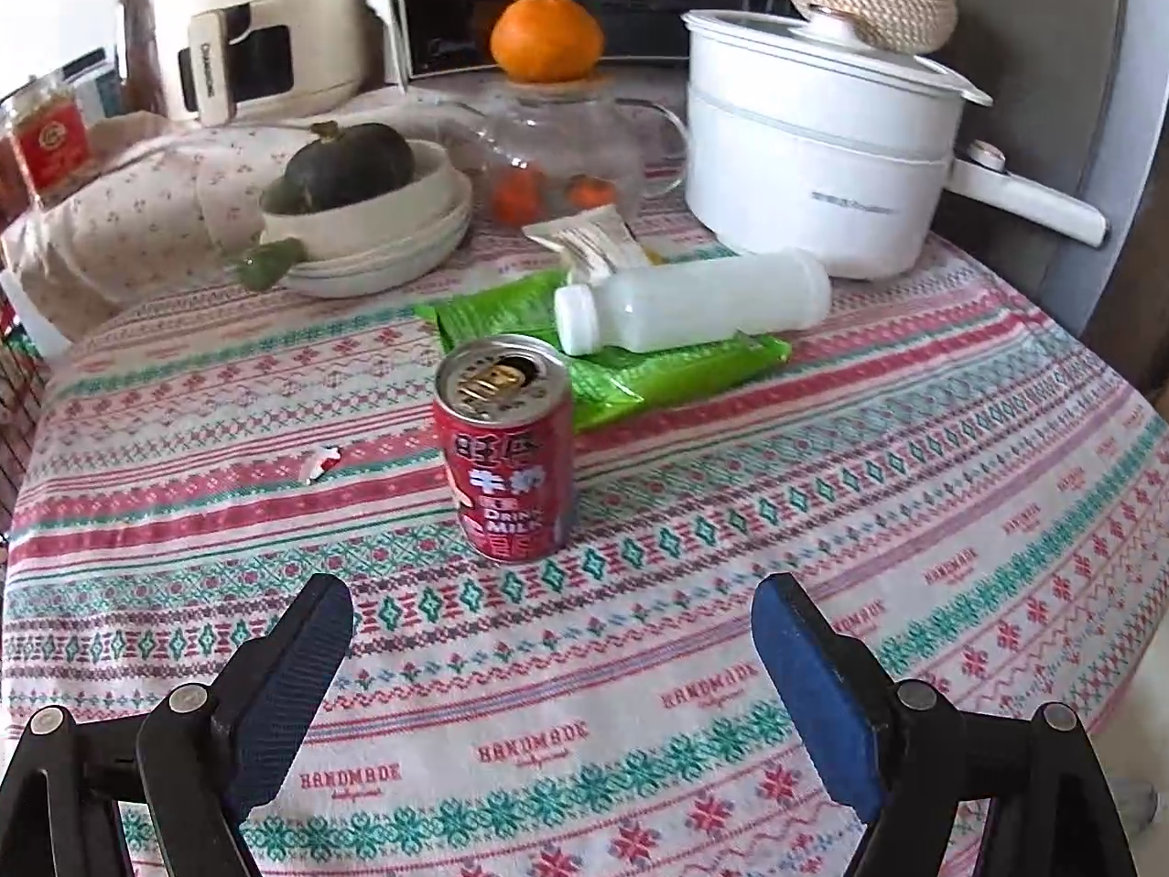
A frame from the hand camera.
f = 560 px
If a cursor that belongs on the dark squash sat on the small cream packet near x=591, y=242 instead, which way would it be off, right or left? right
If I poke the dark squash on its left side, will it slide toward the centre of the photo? yes
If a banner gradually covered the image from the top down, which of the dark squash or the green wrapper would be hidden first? the dark squash
